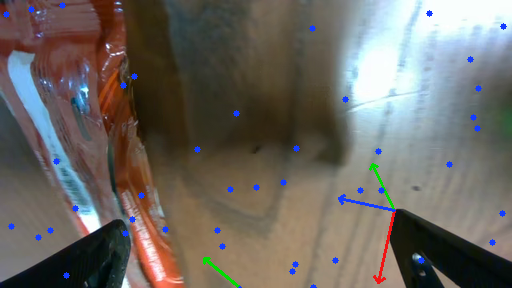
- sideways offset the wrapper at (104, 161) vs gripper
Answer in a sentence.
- Relative to the jaws, the side-to-side position of the wrapper at (104, 161) is 5.7cm left.
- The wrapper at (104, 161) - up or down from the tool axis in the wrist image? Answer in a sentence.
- To point straight at the wrapper at (104, 161), the robot's hand shifts in its camera picture up.
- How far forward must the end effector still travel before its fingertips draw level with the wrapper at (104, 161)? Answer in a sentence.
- The along-axis distance from the fingertips to the wrapper at (104, 161) works out to 1.5cm.
